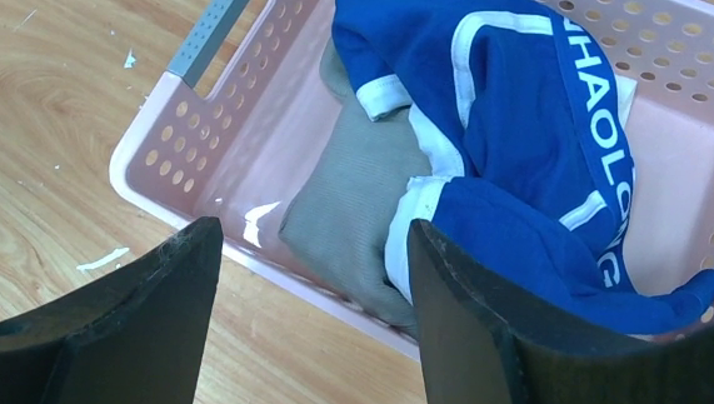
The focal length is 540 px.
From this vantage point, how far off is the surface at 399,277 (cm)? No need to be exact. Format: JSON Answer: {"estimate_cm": 24}
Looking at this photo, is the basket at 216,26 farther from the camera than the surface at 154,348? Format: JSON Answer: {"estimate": true}
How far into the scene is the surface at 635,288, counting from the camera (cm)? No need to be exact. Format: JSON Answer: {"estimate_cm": 30}
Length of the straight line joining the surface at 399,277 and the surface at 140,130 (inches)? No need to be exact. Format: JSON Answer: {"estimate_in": 6}
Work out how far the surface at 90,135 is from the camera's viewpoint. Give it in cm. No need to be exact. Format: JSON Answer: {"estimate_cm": 35}
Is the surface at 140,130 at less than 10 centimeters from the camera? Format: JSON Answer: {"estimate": false}
